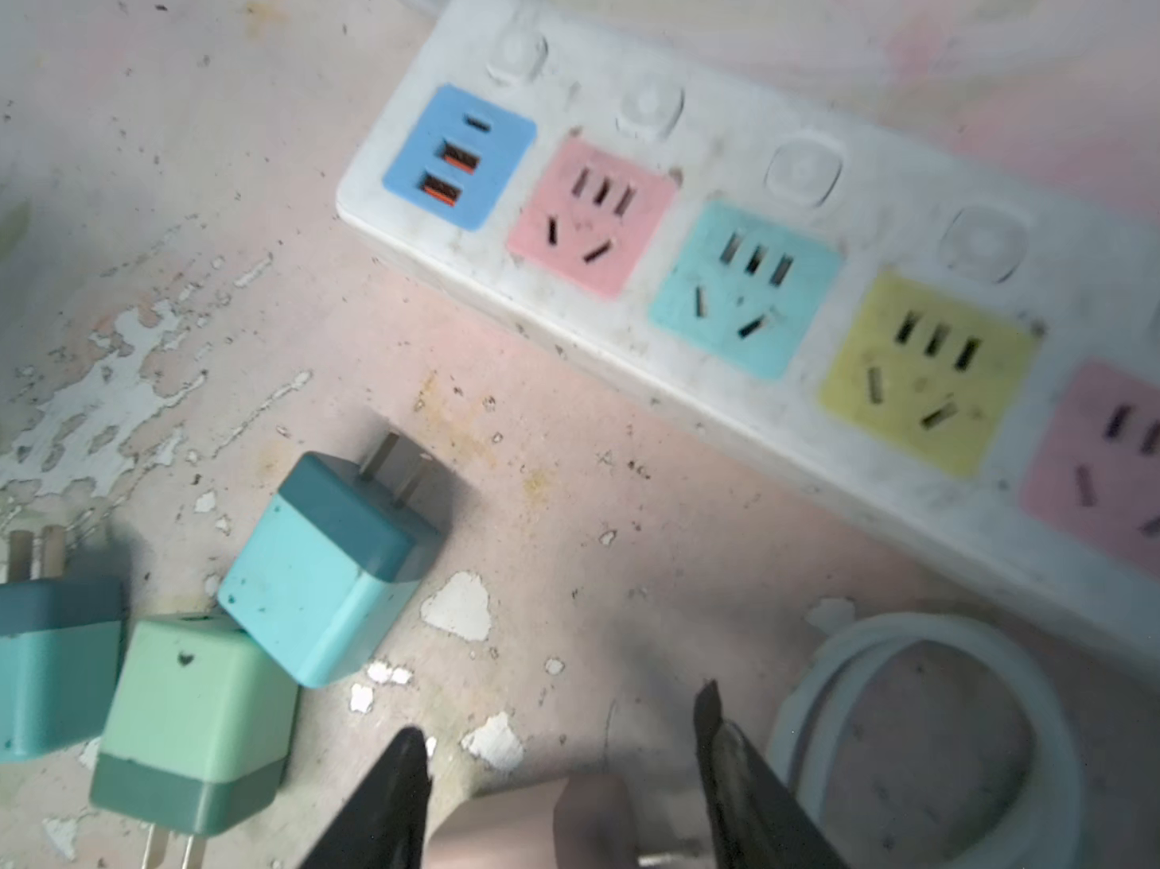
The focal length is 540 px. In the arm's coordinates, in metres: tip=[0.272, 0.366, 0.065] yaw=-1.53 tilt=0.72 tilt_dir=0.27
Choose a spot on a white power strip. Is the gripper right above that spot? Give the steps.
White power strip: at (1020, 375)
Spot straight below the gripper: (594, 690)
Error right in the picture ≈ 0.096 m
Error up in the picture ≈ 0.067 m
Picture right, in the arm's axes = (cos(yaw), sin(yaw)) = (cos(-1.53), sin(-1.53)) = (0.041, -0.999)
Picture up, in the arm's axes = (-sin(yaw), cos(yaw)) = (0.999, 0.041)
Move = error right * picture right + error up * picture up = 0.096 * (0.041, -0.999) + 0.067 * (0.999, 0.041) = (0.071, -0.093) m
Target = tip + move = (0.272, 0.366) + (0.071, -0.093) = (0.343, 0.273) m
Length of the move = sqrt(0.071^2 + (-0.093)^2) = 0.117 m
Lined up (within 0.02 m)? 0.117 >= 0.02, so no
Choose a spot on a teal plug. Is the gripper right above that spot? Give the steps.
Teal plug: at (325, 574)
Spot straight below the gripper: (594, 690)
Error right in the picture ≈ -0.066 m
Error up in the picture ≈ 0.029 m
Picture right, in the arm's axes = (cos(yaw), sin(yaw)) = (cos(-1.53), sin(-1.53)) = (0.041, -0.999)
Picture up, in the arm's axes = (-sin(yaw), cos(yaw)) = (0.999, 0.041)
Move = error right * picture right + error up * picture up = -0.066 * (0.041, -0.999) + 0.029 * (0.999, 0.041) = (0.026, 0.067) m
Target = tip + move = (0.272, 0.366) + (0.026, 0.067) = (0.298, 0.433) m
Length of the move = sqrt(0.026^2 + 0.067^2) = 0.072 m
Lined up (within 0.02 m)? 0.072 >= 0.02, so no
